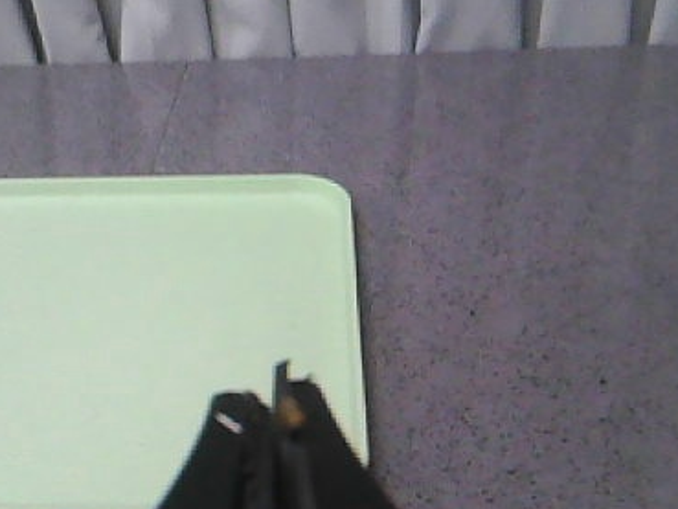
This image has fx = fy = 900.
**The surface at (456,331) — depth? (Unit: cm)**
Estimated at 44.9 cm.

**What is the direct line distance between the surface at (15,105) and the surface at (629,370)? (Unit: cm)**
About 47.7 cm.

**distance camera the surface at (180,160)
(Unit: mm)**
Close to 593 mm.

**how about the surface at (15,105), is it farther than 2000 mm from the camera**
No

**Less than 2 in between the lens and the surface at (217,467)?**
No

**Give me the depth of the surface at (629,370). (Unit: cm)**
It's about 42.8 cm away.

